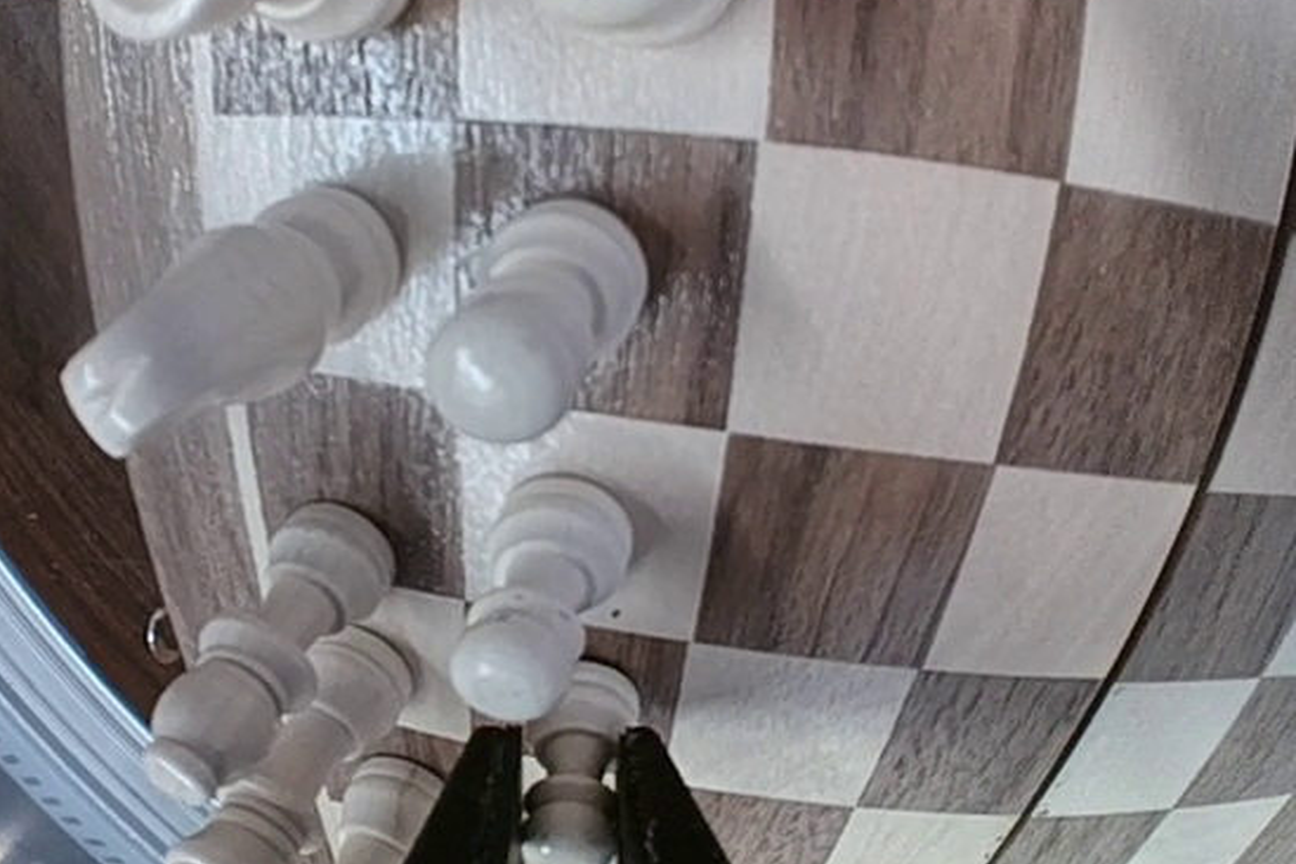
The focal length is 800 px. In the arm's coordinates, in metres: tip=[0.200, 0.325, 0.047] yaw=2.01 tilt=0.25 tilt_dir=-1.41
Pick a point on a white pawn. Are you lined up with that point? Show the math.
White pawn: pixel (558, 296)
Spot straight below the gripper: (565, 765)
Offset right in the image ≈ 0.003 m
Offset up in the image ≈ 0.065 m
Image right, in the arm's axes = (cos(yaw), sin(yaw)) = (cos(2.01), sin(2.01)) = (-0.425, 0.905)
Image up, in the arm's axes = (-sin(yaw), cos(yaw)) = (-0.905, -0.425)
Move = offset right * image right + offset up * image up = 0.003 * (-0.425, 0.905) + 0.065 * (-0.905, -0.425) = (-0.060, -0.025) m
Goal = tip + move = (0.200, 0.325) + (-0.060, -0.025) = (0.140, 0.300) m
Distance to move = sqrt((-0.060)^2 + (-0.025)^2) = 0.065 m
Lined up (within 0.02 m)? 0.065 >= 0.02, so no
